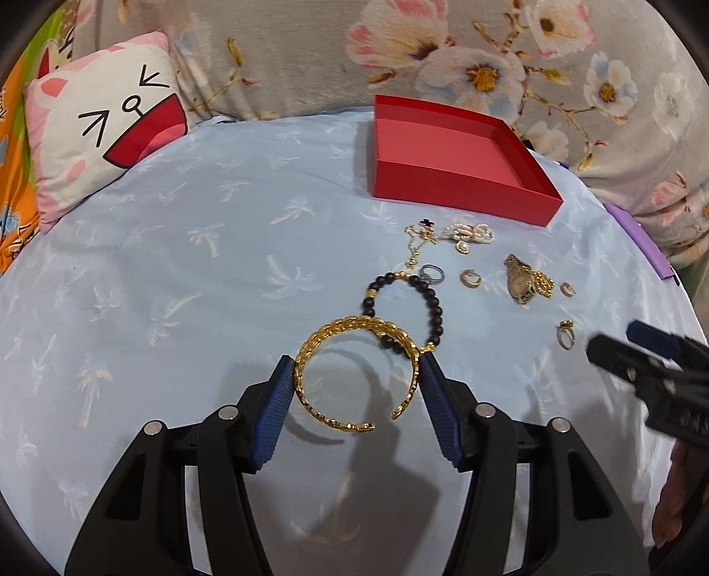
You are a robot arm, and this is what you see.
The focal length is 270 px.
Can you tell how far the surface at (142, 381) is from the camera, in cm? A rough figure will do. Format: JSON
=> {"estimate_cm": 13}
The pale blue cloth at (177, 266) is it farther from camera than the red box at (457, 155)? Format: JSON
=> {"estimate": false}
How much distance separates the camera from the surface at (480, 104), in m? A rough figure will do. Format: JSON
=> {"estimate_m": 0.41}
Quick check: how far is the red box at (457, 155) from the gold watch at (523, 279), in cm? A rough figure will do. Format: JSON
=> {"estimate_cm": 25}
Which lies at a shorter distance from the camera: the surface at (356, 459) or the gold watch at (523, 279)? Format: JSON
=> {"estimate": "surface at (356, 459)"}
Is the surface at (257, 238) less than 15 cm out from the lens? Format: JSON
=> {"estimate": false}
